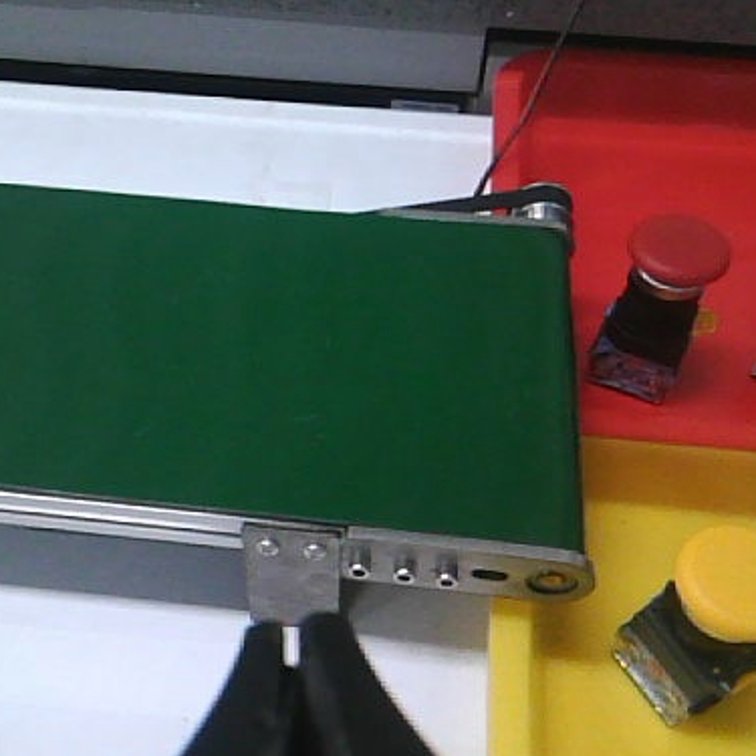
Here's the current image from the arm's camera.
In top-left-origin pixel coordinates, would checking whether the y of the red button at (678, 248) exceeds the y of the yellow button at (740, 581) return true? No.
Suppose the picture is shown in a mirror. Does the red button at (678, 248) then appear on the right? No.
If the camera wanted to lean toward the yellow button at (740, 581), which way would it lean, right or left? Right.
